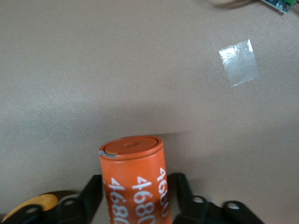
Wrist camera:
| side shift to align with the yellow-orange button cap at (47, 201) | left 7.7 centimeters |
